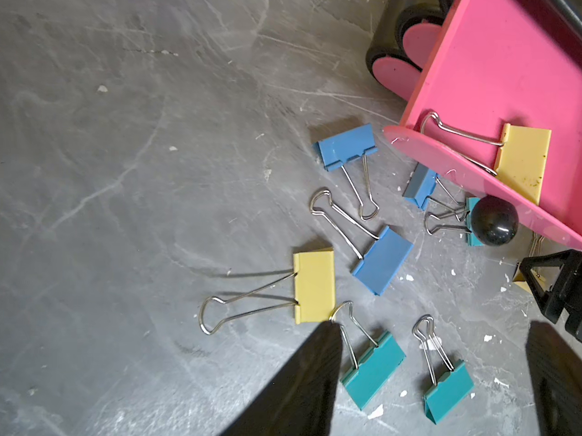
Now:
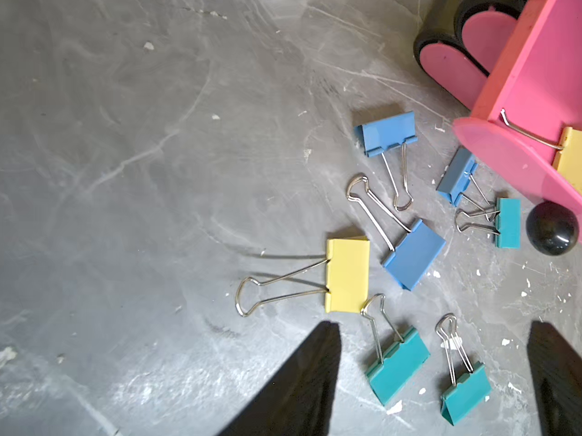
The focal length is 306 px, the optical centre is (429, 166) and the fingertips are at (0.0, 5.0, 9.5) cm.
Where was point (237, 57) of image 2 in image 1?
[191, 90]
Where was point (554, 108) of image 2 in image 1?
[491, 107]
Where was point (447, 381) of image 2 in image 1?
[427, 381]
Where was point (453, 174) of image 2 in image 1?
[417, 179]
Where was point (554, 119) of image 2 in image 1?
[493, 117]
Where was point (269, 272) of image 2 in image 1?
[235, 291]
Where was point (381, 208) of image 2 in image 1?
[347, 219]
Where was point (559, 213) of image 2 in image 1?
[497, 206]
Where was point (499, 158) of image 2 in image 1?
[431, 161]
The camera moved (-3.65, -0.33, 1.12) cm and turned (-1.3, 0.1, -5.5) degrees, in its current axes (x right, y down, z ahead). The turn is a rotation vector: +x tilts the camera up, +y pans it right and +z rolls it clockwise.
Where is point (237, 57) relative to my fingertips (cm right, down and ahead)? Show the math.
Match in image 1: (191, 90)
Lens distortion: small
Without the rotation = (191, 90) rotated by (1.3, -0.1, 5.5) degrees = (197, 60)
Disparity in x = 197 - 237 = -40 px
Pixels from centre = 197 - 429 = -232 px
Depth = (focal length * move right - pixels from centre * move ahead) / disparity = (306 * (-3.65) - (-232) * 1.12) / (-40) = (-1116.9 - (-259.84)) / (-40) = -857.06 / (-40) = 21.4 cm
Right of the camera ≈ -13.4 cm
Down from the camera ≈ -7.2 cm
Offset = (right, down, depth) - fingertips = (-13.4, -7.2, 21.4) - (0.0, 5.0, 9.5) = (-13.4, -12.2, 11.9) cm
Between the fingers? no
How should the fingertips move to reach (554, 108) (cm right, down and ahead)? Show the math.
Match in image 1: (491, 107)
Lens distortion: small
Without the rotation = (491, 107) rotated by (1.3, -0.1, 5.5) degrees = (496, 106)
Disparity in x = 496 - 554 = -58 px
Pixels from centre = 496 - 429 = 67 px
Depth = (focal length * move right - pixels from centre * move ahead) / disparity = (306 * (-3.65) - 67 * 1.12) / (-58) = (-1116.9 - 75.04) / (-58) = -1191.94 / (-58) = 20.6 cm
Right of the camera ≈ 8.5 cm
Down from the camera ≈ -3.7 cm
Offset = (right, down, depth) - fingertips = (8.5, -3.7, 20.6) - (0.0, 5.0, 9.5) = (8.5, -8.7, 11.1) cm
Between the fingers? no
